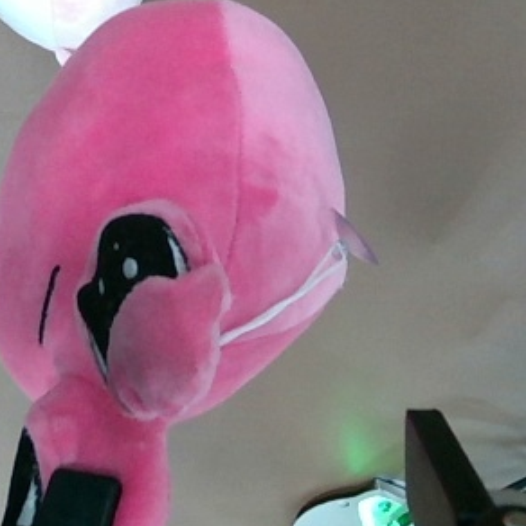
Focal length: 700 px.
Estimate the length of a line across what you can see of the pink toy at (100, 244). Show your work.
True size ≈ 11.0 cm
Opposite edges: (3, 174), (266, 365)
Size in the image = √((266 - 3)² + (365 - 174)²) = 325 px
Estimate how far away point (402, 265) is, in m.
0.699
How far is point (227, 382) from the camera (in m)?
0.238
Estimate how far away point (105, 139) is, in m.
0.216
